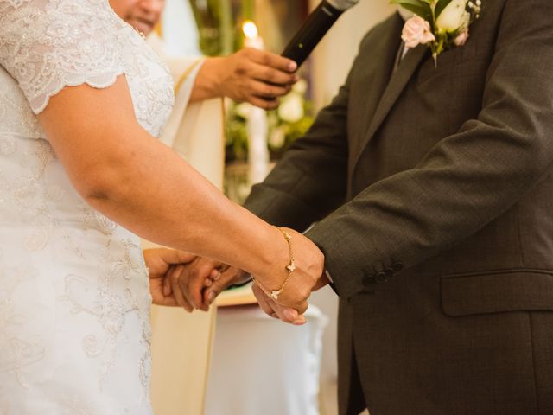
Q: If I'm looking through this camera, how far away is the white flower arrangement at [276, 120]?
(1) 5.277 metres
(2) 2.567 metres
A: (2)
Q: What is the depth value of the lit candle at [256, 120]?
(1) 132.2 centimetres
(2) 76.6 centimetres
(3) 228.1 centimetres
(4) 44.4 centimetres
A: (3)
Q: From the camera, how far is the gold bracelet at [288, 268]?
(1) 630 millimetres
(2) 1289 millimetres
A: (2)
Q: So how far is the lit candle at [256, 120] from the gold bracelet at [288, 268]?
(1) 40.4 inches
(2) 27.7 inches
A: (1)
